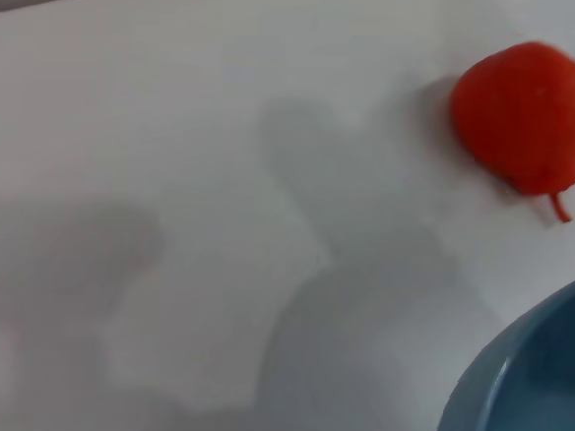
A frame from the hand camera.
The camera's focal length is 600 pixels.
depth from camera for the spot at pixel (95, 292)

253 mm or so.

For this image, is the spot at pixel (225, 91) less than 130 mm away from the camera? Answer yes or no.

No

the depth at the spot at pixel (19, 344)?

That's 236 mm.

depth from camera for the spot at pixel (269, 342)

About 269 mm from the camera.

Distance of the spot at pixel (17, 383) from the lens?

It's about 230 mm away.

